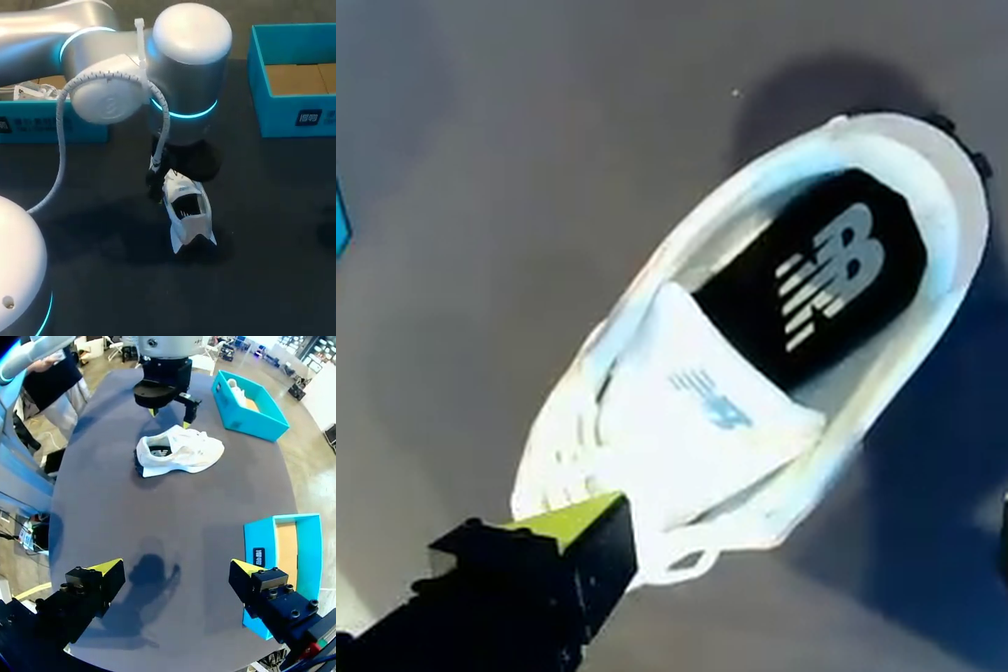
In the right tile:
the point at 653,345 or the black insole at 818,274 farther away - the black insole at 818,274
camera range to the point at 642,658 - 32.2 centimeters
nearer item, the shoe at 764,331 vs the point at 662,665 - the shoe at 764,331
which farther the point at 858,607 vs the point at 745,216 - the point at 858,607
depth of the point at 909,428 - 23.1 centimeters
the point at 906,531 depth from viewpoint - 24.2 centimeters
